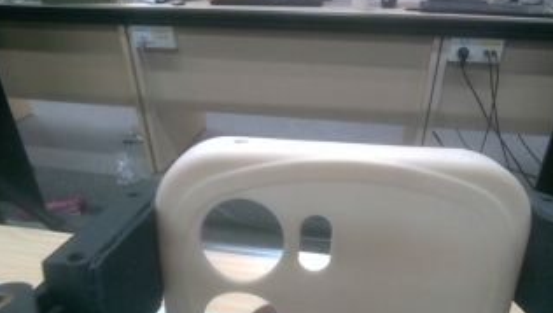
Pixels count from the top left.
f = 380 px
Query: Find the depth of the cream phone case at (415, 252). Give it in millimeters. Digits only.
Result: 78
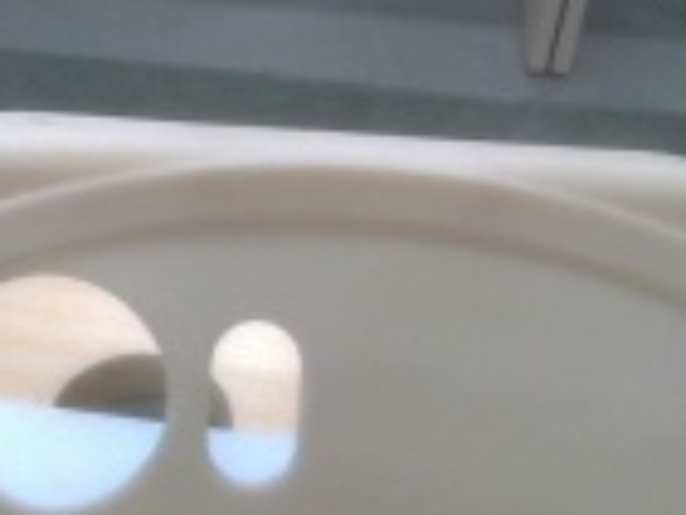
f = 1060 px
Query: Find the depth of pixel (338, 206). Give it in millimeters. Digits only.
Result: 79
